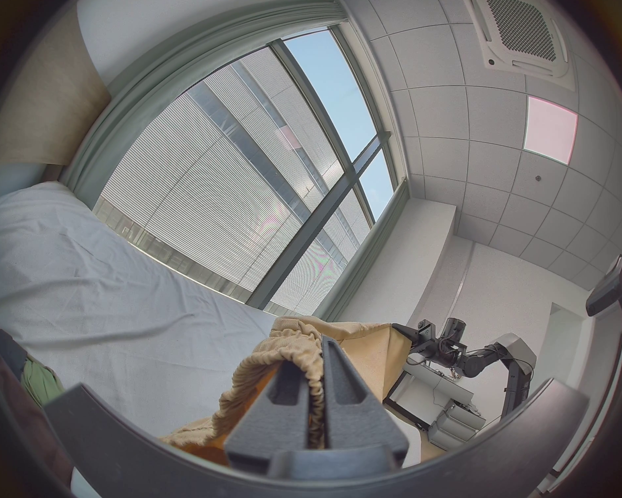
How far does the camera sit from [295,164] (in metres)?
1.34

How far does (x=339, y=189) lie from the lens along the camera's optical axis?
1.67 meters

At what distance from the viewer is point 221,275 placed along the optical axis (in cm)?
119.5

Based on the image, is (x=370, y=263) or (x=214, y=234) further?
(x=370, y=263)

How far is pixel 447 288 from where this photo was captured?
2.19 metres

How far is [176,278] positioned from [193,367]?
0.58 metres

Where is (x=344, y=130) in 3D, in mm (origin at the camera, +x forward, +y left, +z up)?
(1591, -361, 1280)

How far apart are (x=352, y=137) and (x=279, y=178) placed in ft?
3.59

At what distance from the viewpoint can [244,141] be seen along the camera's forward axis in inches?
40.05

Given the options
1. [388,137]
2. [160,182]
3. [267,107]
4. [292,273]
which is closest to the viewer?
[160,182]

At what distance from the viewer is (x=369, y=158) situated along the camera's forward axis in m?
1.78

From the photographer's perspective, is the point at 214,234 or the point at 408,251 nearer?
the point at 214,234

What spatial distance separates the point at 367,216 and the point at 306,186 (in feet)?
3.36

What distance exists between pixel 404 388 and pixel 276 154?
315.8cm

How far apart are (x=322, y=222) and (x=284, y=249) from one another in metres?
0.43

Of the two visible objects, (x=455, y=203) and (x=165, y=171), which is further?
(x=455, y=203)

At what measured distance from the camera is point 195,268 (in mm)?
1044

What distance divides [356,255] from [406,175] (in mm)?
1518

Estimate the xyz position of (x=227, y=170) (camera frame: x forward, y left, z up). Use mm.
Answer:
(1007, 556, 524)

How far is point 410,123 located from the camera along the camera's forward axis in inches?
62.12

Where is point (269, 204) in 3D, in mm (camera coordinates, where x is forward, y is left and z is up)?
(1298, 329, 352)

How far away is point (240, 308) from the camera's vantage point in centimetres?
109.5

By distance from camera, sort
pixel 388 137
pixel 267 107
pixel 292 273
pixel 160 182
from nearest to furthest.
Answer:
pixel 160 182 → pixel 267 107 → pixel 292 273 → pixel 388 137
